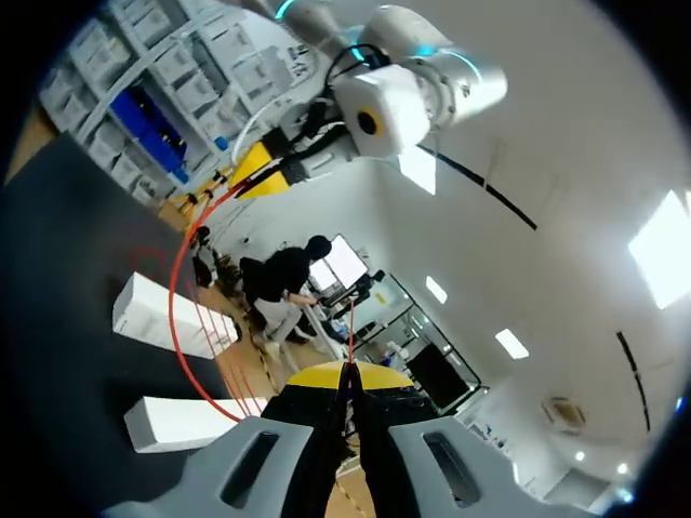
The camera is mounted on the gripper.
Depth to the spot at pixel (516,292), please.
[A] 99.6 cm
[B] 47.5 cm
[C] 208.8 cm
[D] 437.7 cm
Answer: [C] 208.8 cm
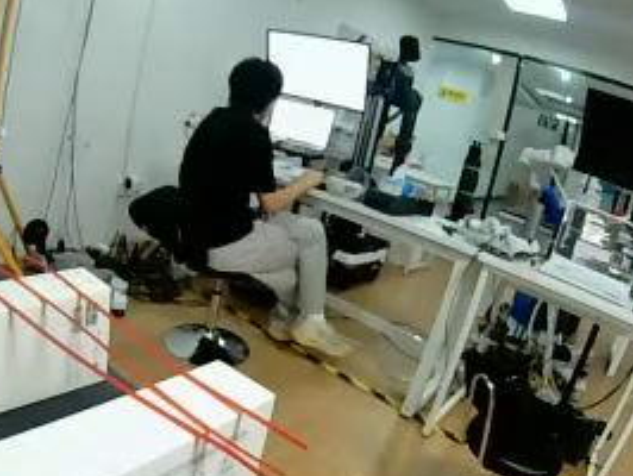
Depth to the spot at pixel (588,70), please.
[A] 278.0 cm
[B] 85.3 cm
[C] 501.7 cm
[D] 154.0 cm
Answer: [C] 501.7 cm
